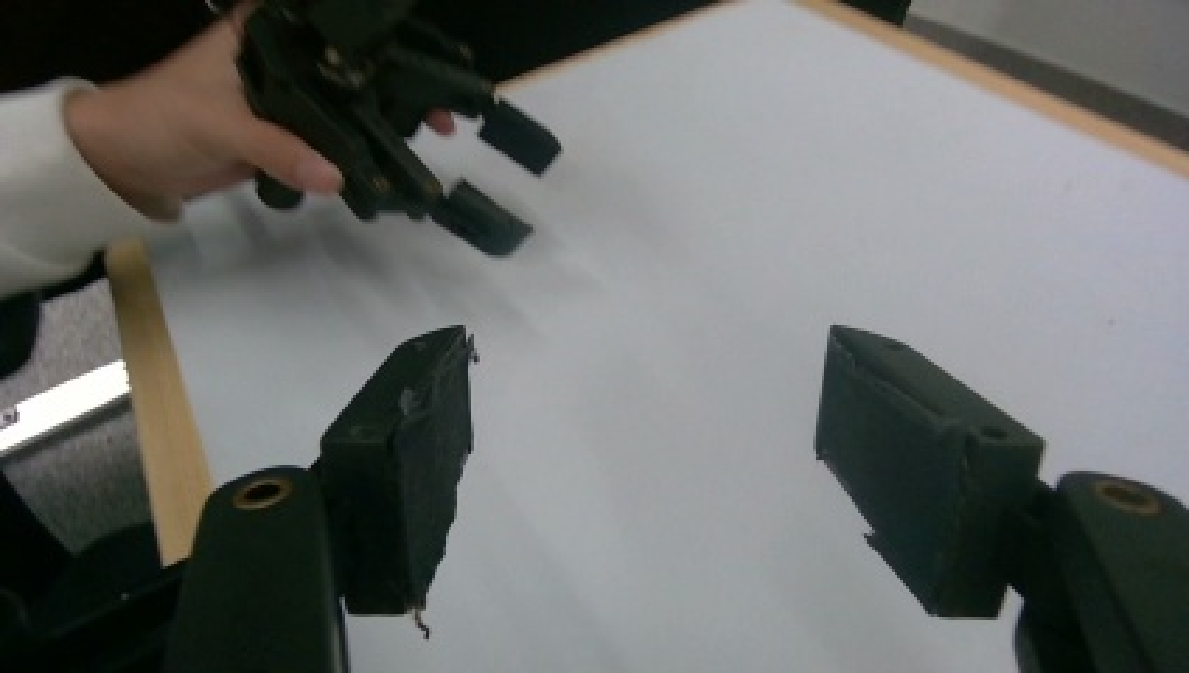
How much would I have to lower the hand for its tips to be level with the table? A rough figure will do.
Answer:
The drop is 135 mm.
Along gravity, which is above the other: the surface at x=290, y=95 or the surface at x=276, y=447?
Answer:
The surface at x=290, y=95 is higher.
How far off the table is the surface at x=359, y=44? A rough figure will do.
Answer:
Its height is 106 mm.
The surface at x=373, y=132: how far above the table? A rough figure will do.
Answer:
Its height is 85 mm.
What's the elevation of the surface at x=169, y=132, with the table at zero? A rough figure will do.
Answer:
It's 78 mm up.
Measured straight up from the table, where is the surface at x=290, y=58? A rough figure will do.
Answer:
It's 109 mm up.
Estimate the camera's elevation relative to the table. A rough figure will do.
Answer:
The camera is at 229 mm.
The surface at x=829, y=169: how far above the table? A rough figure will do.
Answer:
Its height is 0 mm.
